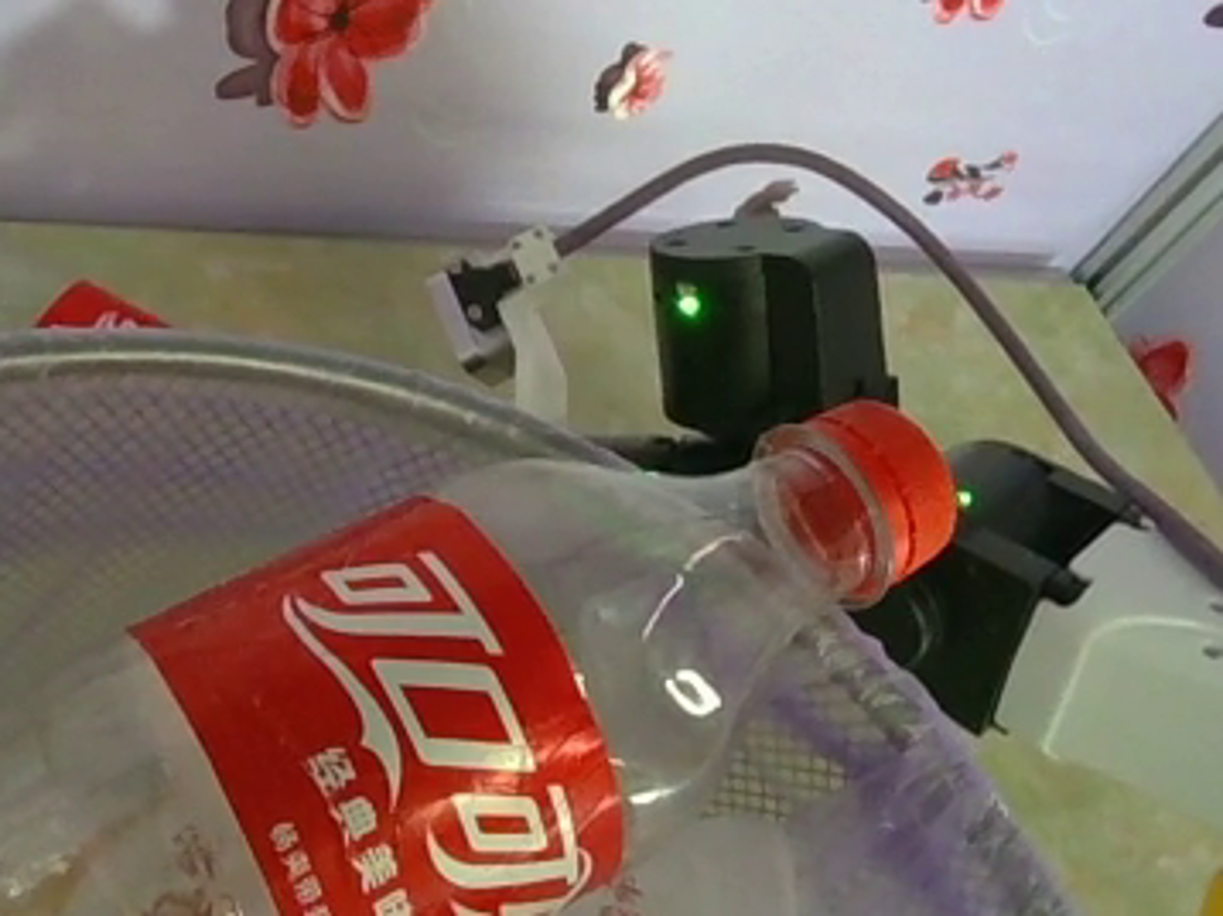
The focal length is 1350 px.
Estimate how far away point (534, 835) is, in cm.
16.5
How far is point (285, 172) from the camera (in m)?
0.634
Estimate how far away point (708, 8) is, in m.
0.634
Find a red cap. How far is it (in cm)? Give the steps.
Pixel: (903, 476)
Opposite edges: (828, 412), (917, 570)
Size in the image = sqrt((917 - 828)^2 + (570 - 412)^2) = 181 px
Physical size ≈ 2.9 cm
Depth = focal length * physical size / size in the image = 1350 * 2.9 / 181 = 21.6 cm
